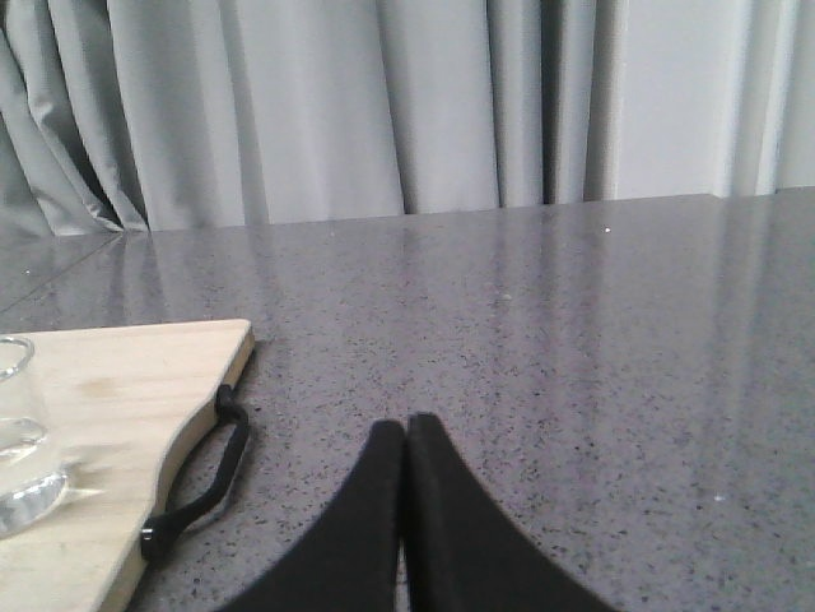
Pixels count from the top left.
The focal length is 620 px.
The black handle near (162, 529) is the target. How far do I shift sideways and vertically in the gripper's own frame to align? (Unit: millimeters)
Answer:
Shift 90 millimeters left and 89 millimeters down.
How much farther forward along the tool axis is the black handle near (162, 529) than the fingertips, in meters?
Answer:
Estimated 0.086 meters.
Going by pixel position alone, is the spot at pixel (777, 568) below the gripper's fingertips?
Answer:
Yes.
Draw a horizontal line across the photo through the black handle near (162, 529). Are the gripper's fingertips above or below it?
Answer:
The gripper's fingertips appear above the black handle near (162, 529) in the photo.
